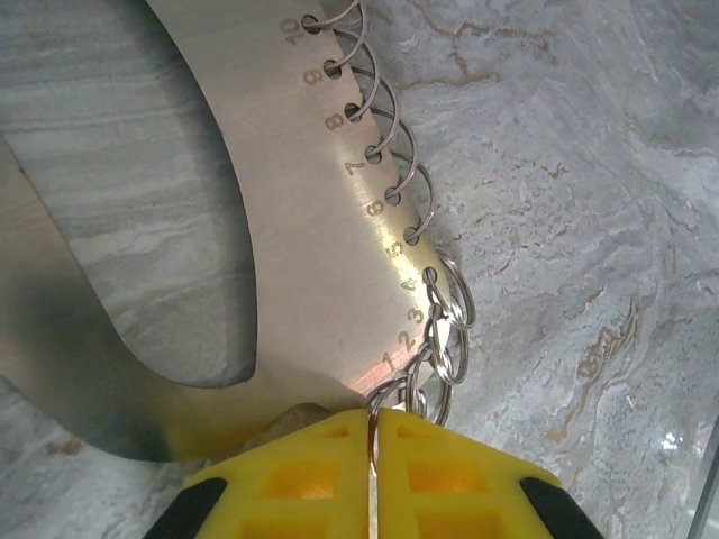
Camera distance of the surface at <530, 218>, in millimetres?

144mm from the camera.

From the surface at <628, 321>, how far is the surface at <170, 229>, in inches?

Somewhere around 6.6in.

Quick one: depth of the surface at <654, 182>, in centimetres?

About 20.1cm.

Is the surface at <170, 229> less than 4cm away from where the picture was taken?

no

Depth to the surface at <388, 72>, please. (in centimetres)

The surface at <388, 72> sits about 11.7cm away.

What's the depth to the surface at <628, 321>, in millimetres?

Around 171mm.

